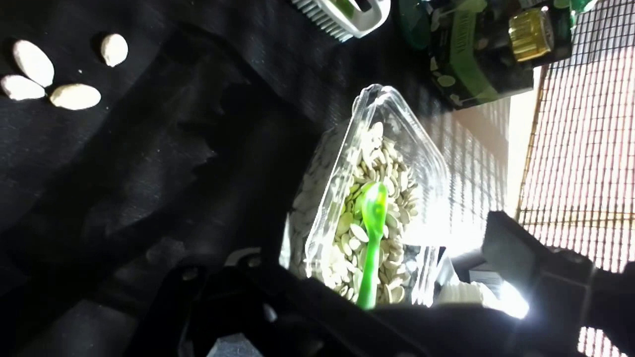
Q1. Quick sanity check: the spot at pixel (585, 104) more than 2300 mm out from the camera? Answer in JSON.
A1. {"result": false}

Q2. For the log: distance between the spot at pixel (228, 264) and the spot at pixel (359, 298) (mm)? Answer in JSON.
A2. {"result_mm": 88}

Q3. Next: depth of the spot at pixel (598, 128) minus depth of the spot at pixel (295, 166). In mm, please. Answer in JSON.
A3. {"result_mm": 936}

